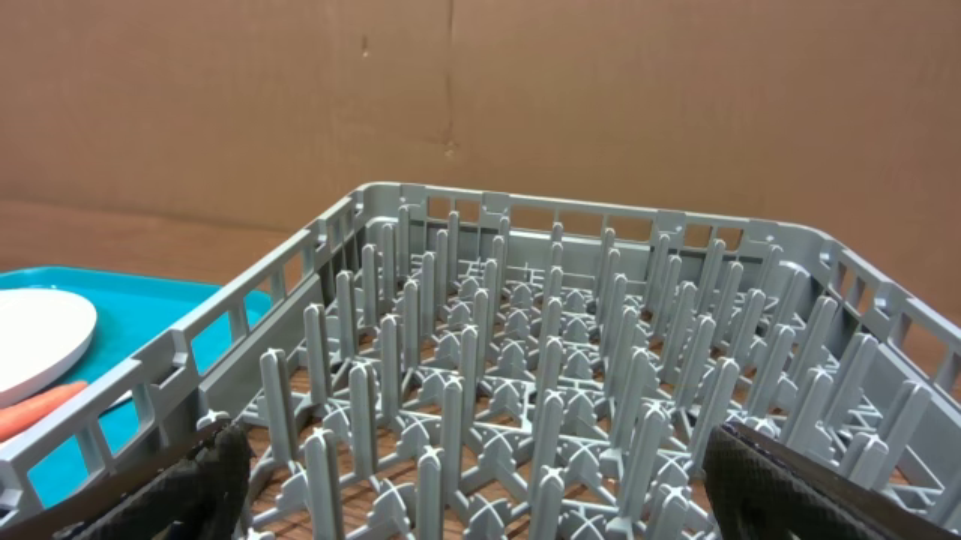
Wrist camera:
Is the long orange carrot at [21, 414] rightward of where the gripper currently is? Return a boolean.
false
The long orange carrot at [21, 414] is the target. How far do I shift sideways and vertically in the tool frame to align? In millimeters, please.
left: 295 mm; down: 145 mm
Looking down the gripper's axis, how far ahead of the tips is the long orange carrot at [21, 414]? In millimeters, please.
171 mm
